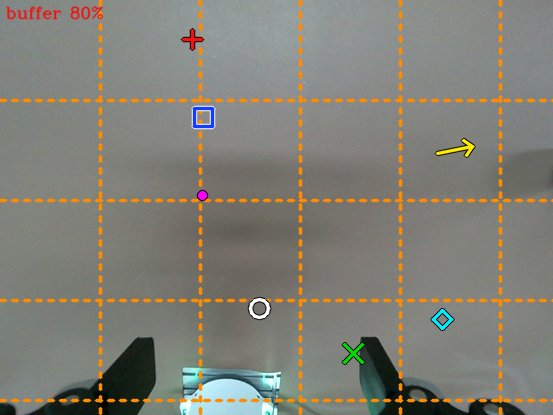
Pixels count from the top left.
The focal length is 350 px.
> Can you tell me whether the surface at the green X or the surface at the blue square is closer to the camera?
surface at the blue square
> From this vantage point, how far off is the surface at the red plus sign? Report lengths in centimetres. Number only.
46.6
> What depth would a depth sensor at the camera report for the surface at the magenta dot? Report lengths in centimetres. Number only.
53.7
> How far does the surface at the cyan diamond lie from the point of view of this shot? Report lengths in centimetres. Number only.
61.4
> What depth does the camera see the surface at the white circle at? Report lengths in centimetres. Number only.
60.5
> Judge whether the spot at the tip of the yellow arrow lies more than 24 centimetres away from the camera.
Yes
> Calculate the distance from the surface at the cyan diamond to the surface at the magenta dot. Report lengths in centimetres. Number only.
47.2
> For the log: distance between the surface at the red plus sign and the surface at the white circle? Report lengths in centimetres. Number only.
43.1
